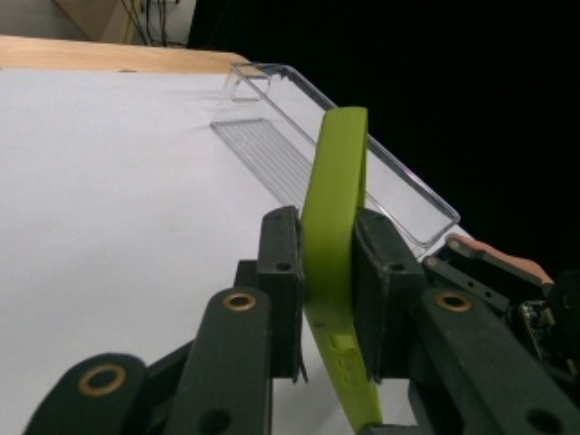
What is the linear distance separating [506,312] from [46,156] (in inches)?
12.89

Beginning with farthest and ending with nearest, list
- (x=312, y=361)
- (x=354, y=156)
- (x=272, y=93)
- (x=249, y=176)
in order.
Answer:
(x=272, y=93) > (x=249, y=176) > (x=312, y=361) > (x=354, y=156)

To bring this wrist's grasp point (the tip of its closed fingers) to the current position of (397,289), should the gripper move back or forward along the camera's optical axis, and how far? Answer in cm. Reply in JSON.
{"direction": "back", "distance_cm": 4.6}

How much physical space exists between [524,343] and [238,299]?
18.6 centimetres

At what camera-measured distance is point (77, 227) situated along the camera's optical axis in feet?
0.864

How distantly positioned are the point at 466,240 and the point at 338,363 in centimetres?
16.5

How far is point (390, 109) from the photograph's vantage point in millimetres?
1051

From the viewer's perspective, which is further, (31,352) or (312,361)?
(312,361)

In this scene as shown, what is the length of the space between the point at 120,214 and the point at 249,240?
0.336 ft

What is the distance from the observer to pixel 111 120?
35.9 cm

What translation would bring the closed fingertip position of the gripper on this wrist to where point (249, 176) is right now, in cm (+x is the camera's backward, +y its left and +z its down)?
(-28.1, 4.9, -4.8)

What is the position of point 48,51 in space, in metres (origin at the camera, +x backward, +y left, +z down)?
(-0.426, 0.267, -0.183)

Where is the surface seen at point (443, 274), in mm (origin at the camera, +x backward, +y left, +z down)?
(-218, -85, 32)

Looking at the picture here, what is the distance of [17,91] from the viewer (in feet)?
1.085

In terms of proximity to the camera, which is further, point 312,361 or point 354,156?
point 312,361

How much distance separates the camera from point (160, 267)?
27.1 cm

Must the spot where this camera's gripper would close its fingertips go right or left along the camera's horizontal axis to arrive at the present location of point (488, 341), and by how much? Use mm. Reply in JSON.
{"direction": "right", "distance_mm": 21}

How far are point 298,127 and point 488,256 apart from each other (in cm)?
19.5

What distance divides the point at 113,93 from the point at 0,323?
26.2cm

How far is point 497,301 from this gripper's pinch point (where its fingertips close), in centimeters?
14.5

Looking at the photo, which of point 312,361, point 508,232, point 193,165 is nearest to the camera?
point 312,361

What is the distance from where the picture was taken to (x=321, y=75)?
1.221 metres

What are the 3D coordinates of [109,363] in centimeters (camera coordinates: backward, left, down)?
(-5.5, 2.5, 2.1)

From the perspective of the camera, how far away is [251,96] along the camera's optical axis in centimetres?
39.5

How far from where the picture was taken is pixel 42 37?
1.536 meters

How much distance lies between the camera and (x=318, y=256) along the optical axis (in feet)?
0.280
